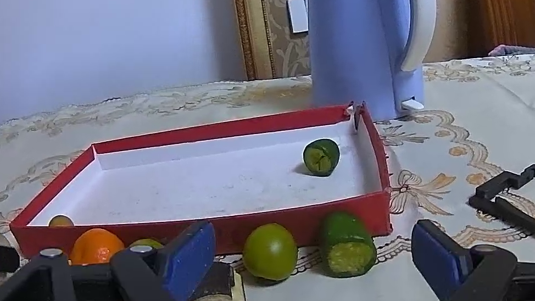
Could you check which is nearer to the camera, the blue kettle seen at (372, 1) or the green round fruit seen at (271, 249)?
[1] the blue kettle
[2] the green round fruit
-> 2
